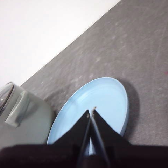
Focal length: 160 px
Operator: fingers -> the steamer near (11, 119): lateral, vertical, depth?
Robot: Left: 146 millimeters, down: 95 millimeters, forward: 134 millimeters.
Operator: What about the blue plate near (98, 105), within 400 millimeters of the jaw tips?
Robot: Yes.
